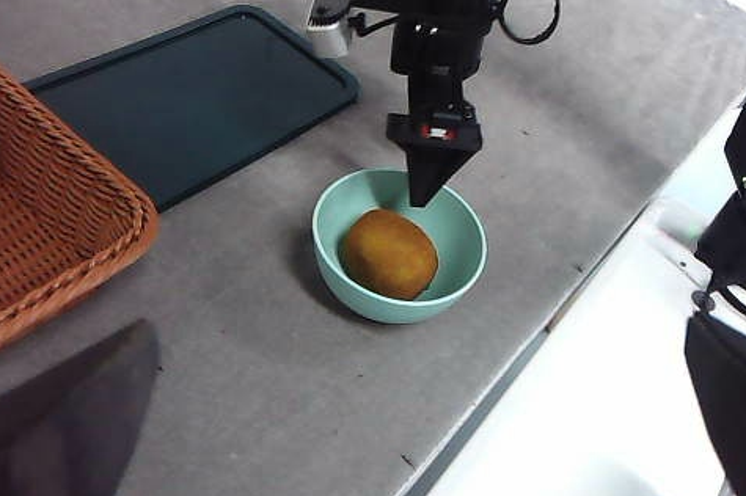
From the wrist camera view, is the brown wicker basket near 16,234 on the gripper's left side? Answer: Yep
The bowl near 449,222 is on the left or the right of the end effector? Tell me briefly. Answer: Hmm, right.
Along the gripper's pointing direction, how far is the fingertip plane from the brown wicker basket near 16,234? Tell me briefly. Answer: The brown wicker basket near 16,234: 30.9 cm.
How deep is the bowl near 449,222 relative to the fingertips, in the gripper's pointing direction? Tell me briefly. Answer: 37.3 cm forward.
